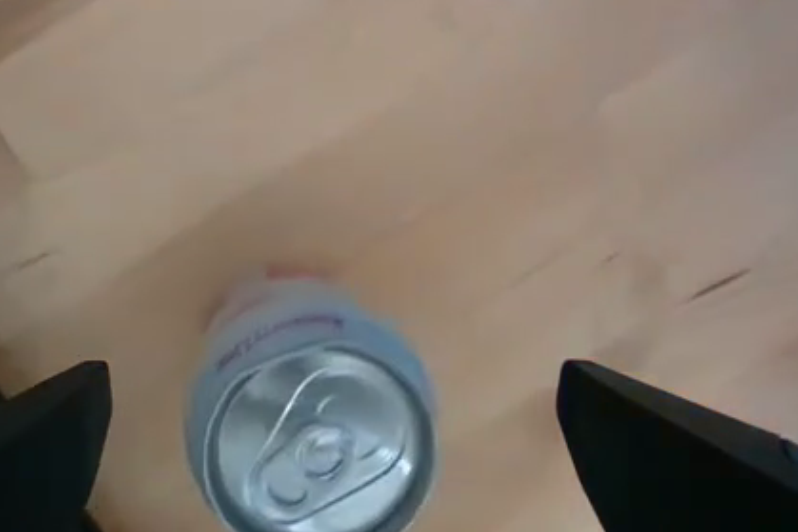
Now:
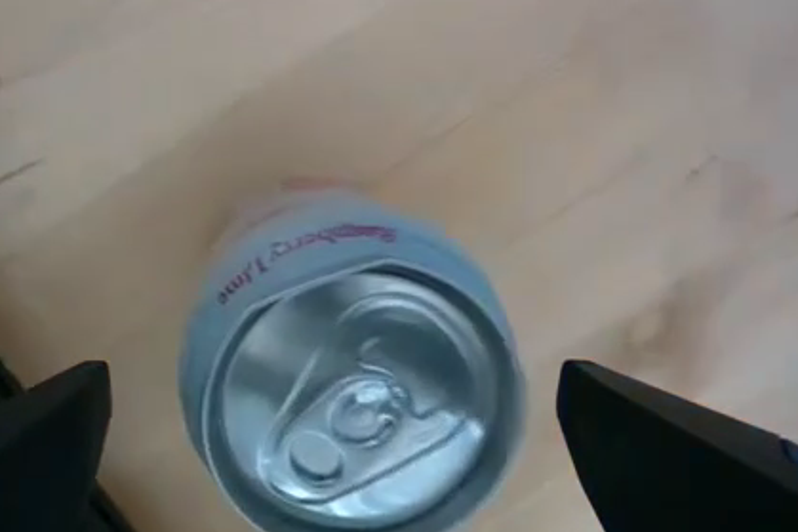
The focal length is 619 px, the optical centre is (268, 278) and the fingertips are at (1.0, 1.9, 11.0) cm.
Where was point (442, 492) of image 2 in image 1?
[382, 515]
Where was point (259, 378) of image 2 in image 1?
[246, 428]
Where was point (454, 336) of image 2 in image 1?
[387, 397]
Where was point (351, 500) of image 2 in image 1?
[314, 520]
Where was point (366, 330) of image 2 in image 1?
[324, 391]
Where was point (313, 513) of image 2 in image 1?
out of view
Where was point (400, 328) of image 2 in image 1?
[349, 390]
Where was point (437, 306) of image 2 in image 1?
[376, 375]
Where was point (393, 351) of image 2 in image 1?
[343, 407]
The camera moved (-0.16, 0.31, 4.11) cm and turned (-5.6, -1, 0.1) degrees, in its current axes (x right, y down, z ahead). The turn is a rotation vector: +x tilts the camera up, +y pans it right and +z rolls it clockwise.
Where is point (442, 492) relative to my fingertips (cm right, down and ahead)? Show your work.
Same point in image 1: (382, 515)
Lens distortion: small
Corrected for the turn = (382, 515) rotated by (5.6, 1, -0.1) degrees = (390, 448)
Disparity in x = 390 − 442 = -52 px
Pixels from centre = 390 − 268 = 122 px
Depth = (focal length × move right − pixels from centre × move ahead) ÷ disparity = (619 × (-0.16) − 122 × 4.11) ÷ (-52) = (-99.04 − 501.42) ÷ (-52) = -600.46 ÷ (-52) = 11.5 cm
Right of the camera = (x − centre x) × depth ÷ focal length = (442 − 268) × 11.5 ÷ 619 = 3.2 cm
Down from the camera = (y − centre y) × depth ÷ focal length = (492 − 278) × 11.5 ÷ 619 = 4.0 cm
From the fingertips = (right, down, depth) − fingertips = (3.2, 4.0, 11.5) − (1.0, 1.9, 11.0) = (2.2, 2.1, 0.5) cm
Between the fingers? no
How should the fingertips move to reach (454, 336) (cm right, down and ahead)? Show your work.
Same point in image 1: (387, 397)
Lens distortion: small
Corrected for the turn = (387, 397) rotated by (5.6, 1, -0.1) degrees = (397, 335)
Disparity in x = 397 − 454 = -57 px
Pixels from centre = 397 − 268 = 129 px
Depth = (focal length × move right − pixels from centre × move ahead) ÷ disparity = (619 × (-0.16) − 129 × 4.11) ÷ (-57) = (-99.04 − 530.19) ÷ (-57) = -629.23 ÷ (-57) = 11.0 cm
Right of the camera = (x − centre x) × depth ÷ focal length = (454 − 268) × 11.0 ÷ 619 = 3.3 cm
Down from the camera = (y − centre y) × depth ÷ focal length = (336 − 278) × 11.0 ÷ 619 = 1.0 cm
From the fingertips = (right, down, depth) − fingertips = (3.3, 1.0, 11.0) − (1.0, 1.9, 11.0) = (2.3, -0.9, 0.0) cm
Between the fingers? maybe
